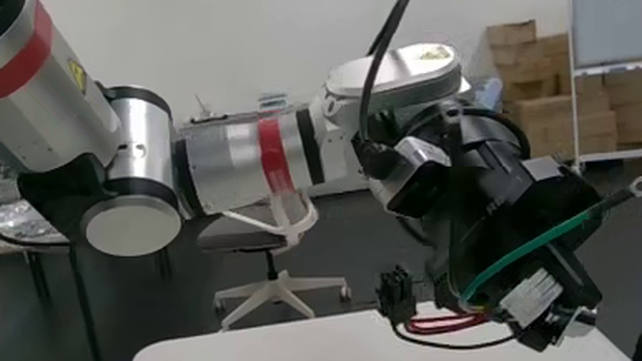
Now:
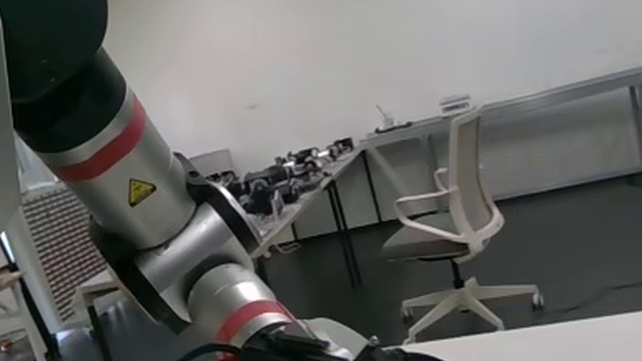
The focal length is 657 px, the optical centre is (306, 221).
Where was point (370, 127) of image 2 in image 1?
[185, 116]
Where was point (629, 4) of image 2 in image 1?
[432, 24]
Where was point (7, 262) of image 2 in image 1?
out of view
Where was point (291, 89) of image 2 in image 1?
[105, 69]
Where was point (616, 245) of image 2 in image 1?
[414, 243]
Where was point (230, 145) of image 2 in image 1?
hidden
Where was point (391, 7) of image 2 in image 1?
out of view
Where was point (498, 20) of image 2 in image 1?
[316, 24]
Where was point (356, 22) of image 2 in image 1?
[177, 8]
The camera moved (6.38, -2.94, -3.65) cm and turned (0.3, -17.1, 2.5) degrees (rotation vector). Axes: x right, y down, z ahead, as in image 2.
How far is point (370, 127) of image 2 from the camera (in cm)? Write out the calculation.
Same point in image 1: (185, 116)
Lens distortion: small
With the camera's turn undone = (185, 116) rotated by (-0.3, 17.1, -2.5) degrees = (378, 122)
Shift in x = 378 - 370 = 8 px, too small to triangulate
Estimated depth: about 497.1 cm
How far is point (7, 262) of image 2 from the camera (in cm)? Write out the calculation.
Same point in image 1: out of view, so can't triangulate
Estimated depth: about 370.3 cm
